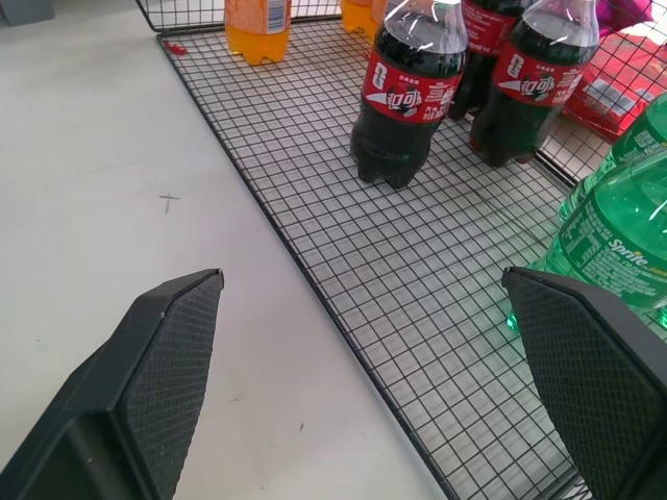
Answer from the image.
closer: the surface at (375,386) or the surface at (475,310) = The surface at (375,386).
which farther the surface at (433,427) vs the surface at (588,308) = The surface at (433,427).
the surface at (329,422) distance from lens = 8.3 inches.
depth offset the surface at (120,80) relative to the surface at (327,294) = 3.9 inches.
